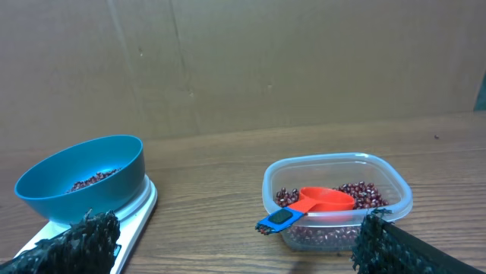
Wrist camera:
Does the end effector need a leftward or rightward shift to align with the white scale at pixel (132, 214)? Left
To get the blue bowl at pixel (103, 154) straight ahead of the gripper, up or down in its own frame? Down
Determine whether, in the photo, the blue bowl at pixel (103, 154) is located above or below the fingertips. Above
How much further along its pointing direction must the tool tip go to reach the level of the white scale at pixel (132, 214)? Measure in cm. 20.6 cm
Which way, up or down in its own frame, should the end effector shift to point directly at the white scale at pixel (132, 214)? Down
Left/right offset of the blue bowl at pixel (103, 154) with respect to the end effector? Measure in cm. Left 24.6 cm
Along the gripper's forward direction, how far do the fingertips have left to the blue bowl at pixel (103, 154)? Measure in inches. 12.2 in
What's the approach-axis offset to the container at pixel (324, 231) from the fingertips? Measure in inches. 4.9 in
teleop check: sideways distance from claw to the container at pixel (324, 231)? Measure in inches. Right 3.5 in
